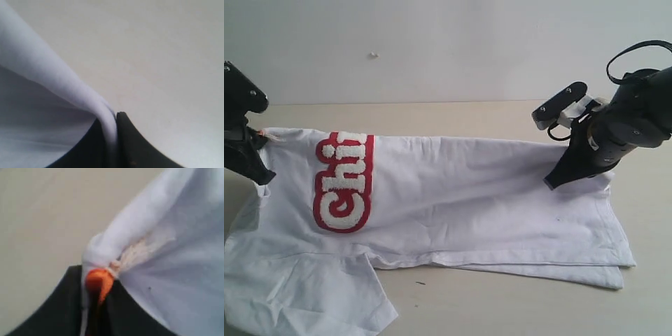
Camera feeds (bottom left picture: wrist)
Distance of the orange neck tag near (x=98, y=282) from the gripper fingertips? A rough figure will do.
1 inch
